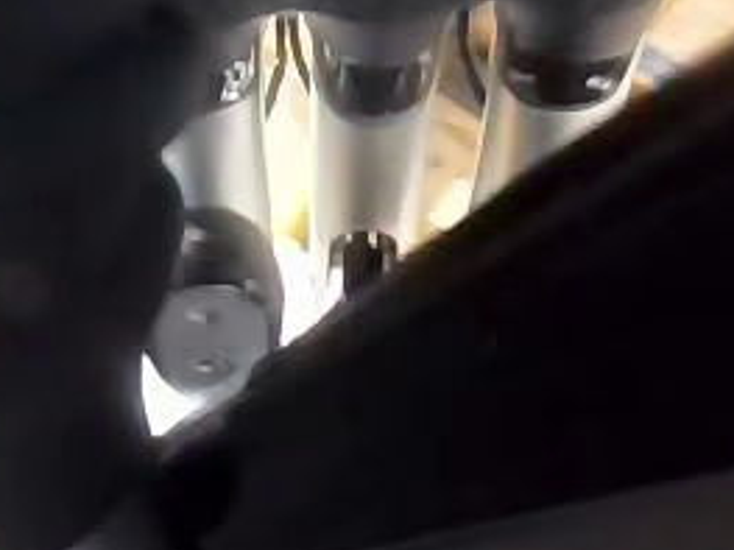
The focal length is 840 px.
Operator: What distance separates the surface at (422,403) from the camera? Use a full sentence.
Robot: Measured from the camera, the surface at (422,403) is 8.3 cm away.
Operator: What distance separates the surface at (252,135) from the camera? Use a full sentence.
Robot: Measured from the camera, the surface at (252,135) is 14.8 cm away.
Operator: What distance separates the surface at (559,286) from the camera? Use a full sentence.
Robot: Measured from the camera, the surface at (559,286) is 7.0 cm away.
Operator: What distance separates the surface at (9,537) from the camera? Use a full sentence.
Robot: Measured from the camera, the surface at (9,537) is 7.7 cm away.
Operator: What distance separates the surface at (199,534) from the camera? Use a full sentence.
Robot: Measured from the camera, the surface at (199,534) is 10.4 cm away.
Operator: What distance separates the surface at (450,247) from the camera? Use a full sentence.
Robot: Measured from the camera, the surface at (450,247) is 7.4 cm away.
